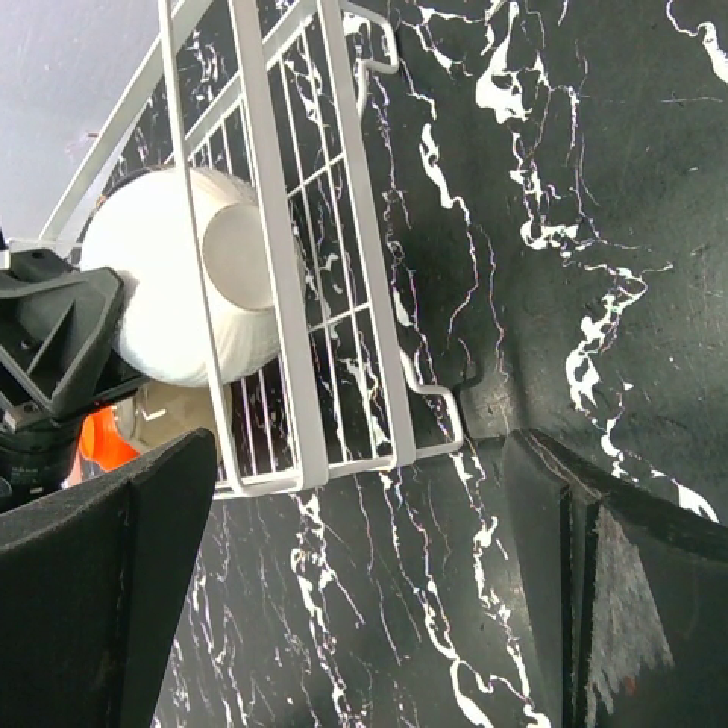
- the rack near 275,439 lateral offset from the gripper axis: left by 8cm
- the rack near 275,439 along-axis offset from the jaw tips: 18cm
